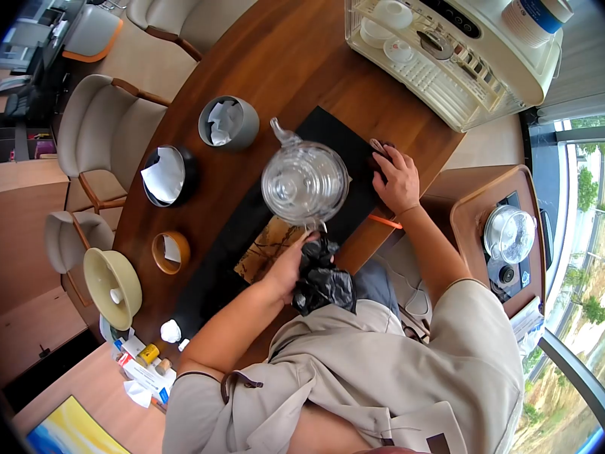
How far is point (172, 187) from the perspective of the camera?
2.018 feet

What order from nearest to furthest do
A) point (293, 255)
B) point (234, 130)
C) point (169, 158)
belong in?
point (293, 255)
point (234, 130)
point (169, 158)

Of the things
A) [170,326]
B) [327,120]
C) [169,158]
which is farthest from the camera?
[170,326]

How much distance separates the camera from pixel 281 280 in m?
0.325

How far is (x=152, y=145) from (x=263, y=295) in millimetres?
670

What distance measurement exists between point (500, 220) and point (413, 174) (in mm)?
350

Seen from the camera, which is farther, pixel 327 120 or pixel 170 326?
pixel 170 326

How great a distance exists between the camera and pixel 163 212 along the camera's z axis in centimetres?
66.5

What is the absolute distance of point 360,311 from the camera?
488mm

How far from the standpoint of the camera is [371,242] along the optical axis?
1.866ft

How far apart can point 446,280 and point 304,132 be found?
0.431 m

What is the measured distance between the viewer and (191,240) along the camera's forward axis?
636mm

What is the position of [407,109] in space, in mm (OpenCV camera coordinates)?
(259, -294, 487)

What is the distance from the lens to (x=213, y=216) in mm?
617

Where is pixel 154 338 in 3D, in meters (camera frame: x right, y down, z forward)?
(-0.698, 0.520, 0.842)

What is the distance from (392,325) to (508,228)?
0.430 metres

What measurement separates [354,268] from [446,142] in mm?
413

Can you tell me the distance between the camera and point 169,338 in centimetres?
66.3

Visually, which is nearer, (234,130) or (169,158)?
(234,130)

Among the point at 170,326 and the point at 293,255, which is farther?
the point at 170,326

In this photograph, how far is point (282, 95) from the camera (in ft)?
1.777

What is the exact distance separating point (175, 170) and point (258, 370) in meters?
0.608

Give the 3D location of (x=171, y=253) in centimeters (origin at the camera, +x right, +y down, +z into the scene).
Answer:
(-42.3, 8.5, 66.7)
